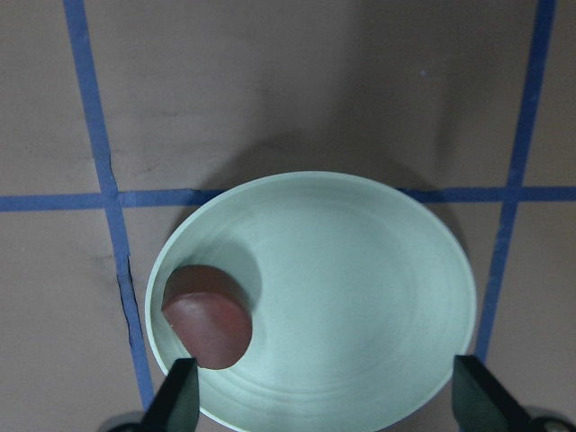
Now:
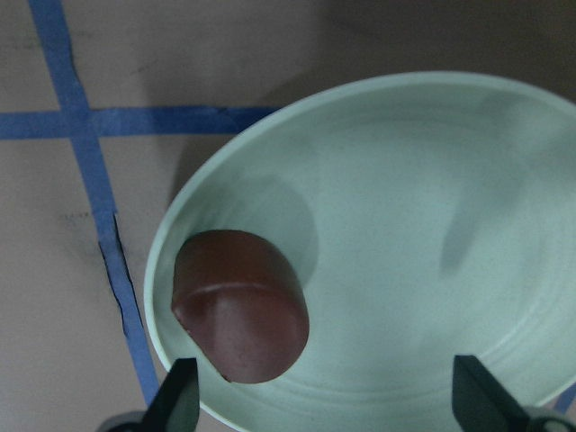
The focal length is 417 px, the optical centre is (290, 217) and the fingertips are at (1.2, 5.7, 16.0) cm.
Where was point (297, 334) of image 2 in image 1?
[244, 329]
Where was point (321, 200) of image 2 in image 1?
[260, 246]
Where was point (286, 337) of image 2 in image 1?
[236, 330]
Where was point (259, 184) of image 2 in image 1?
[220, 235]
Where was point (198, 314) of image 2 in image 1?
[178, 313]
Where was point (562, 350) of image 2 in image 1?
[442, 352]
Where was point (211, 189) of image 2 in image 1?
[190, 237]
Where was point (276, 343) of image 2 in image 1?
[230, 334]
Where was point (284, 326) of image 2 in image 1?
[235, 322]
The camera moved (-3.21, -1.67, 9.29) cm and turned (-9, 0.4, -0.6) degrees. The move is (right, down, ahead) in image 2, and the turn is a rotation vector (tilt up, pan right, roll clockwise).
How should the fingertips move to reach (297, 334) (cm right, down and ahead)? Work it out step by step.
Same point in image 1: (244, 329)
Lens distortion: small
With the camera's turn undone = (244, 329) rotated by (9, -0.4, 0.6) degrees = (242, 261)
Shift in y = 261 − 334 = -73 px
Pixels from centre = 261 − 217 = 44 px
Depth = (focal length × move down − pixels from centre × move ahead) / shift = (417 × (-1.67) − 44 × 9.29) / (-73) = (-696.39 − 408.76) / (-73) = -1105.15 / (-73) = 15.1 cm
Right of the camera = (x − centre x) × depth / focal length = (297 − 290) × 15.1 / 417 = 0.3 cm
Down from the camera = (y − centre y) × depth / focal length = (334 − 217) × 15.1 / 417 = 4.2 cm
Offset = (right, down, depth) − fingertips = (0.3, 4.2, 15.1) − (1.2, 5.7, 16.0) = (-0.9, -1.5, -0.9) cm
Between the fingers? maybe
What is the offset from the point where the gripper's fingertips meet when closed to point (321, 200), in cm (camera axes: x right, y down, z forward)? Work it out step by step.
Same point in image 1: (260, 246)
Lens distortion: small
With the camera's turn undone = (260, 246) rotated by (9, -0.4, 0.6) degrees = (257, 180)
Shift in x = 257 − 321 = -64 px
Pixels from centre = 257 − 290 = -33 px
Depth = (focal length × move right − pixels from centre × move ahead) / shift = (417 × (-3.21) − (-33) × 9.29) / (-64) = (-1338.57 − (-306.57)) / (-64) = -1032 / (-64) = 16.1 cm
Right of the camera = (x − centre x) × depth / focal length = (321 − 290) × 16.1 / 417 = 1.2 cm
Down from the camera = (y − centre y) × depth / focal length = (200 − 217) × 16.1 / 417 = -0.7 cm
Offset = (right, down, depth) − fingertips = (1.2, -0.7, 16.1) − (1.2, 5.7, 16.0) = (0.0, -6.4, 0.1) cm
Between the fingers? no
